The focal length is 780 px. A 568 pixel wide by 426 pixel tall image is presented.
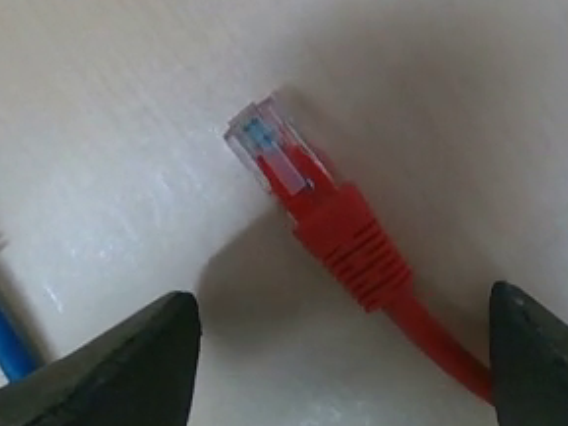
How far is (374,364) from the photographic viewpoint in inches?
6.23

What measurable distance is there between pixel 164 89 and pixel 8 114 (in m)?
0.032

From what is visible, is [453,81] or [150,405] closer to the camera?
[150,405]

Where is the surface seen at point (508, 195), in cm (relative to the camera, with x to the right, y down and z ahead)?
(4.3, -0.3, 14.5)

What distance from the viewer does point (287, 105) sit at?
0.148m

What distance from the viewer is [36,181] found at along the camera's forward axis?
161 mm

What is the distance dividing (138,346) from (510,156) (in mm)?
76

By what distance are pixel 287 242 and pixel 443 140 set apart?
3.7 centimetres

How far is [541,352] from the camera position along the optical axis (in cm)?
10.5

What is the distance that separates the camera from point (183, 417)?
13.8 cm

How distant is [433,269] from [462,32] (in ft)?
0.151

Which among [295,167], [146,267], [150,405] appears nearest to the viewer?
[150,405]

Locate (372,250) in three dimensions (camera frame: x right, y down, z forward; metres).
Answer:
(0.016, 0.007, 0.141)

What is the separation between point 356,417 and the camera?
0.162m

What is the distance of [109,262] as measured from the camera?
0.163 metres

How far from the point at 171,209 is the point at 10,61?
0.042m

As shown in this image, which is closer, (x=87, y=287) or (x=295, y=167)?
(x=295, y=167)

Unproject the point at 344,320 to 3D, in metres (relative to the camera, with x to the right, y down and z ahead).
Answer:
(0.013, 0.022, 0.157)

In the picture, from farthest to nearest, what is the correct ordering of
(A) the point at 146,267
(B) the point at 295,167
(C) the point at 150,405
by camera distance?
1. (A) the point at 146,267
2. (B) the point at 295,167
3. (C) the point at 150,405

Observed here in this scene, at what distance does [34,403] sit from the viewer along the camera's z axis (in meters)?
0.094

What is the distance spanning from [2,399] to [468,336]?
3.56 inches

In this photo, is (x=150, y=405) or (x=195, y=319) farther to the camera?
(x=195, y=319)

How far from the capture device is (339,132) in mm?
148
